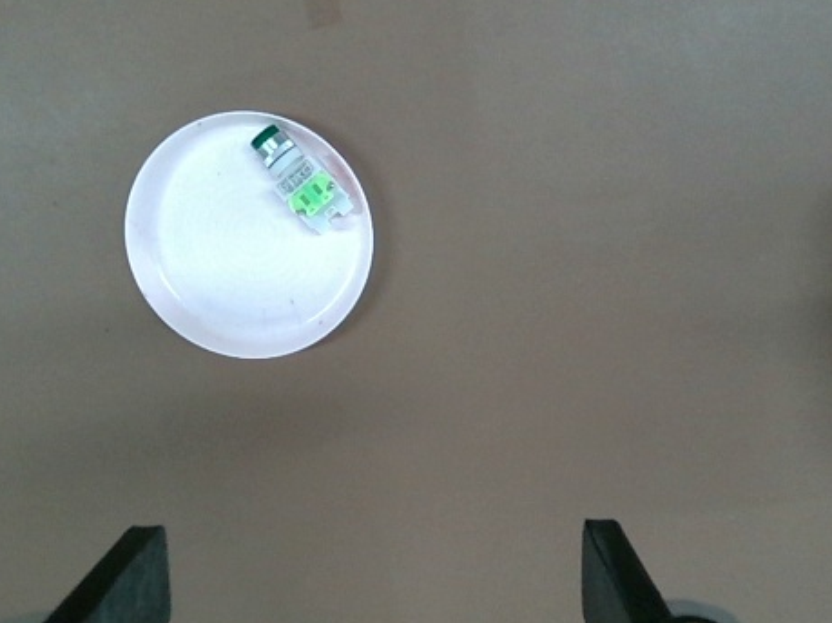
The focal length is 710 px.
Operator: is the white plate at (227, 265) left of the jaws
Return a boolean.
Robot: true
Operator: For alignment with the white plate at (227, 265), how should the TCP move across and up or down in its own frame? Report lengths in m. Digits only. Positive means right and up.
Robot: [-0.142, 0.034]
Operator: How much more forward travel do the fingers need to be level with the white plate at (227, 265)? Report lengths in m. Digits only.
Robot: 0.382
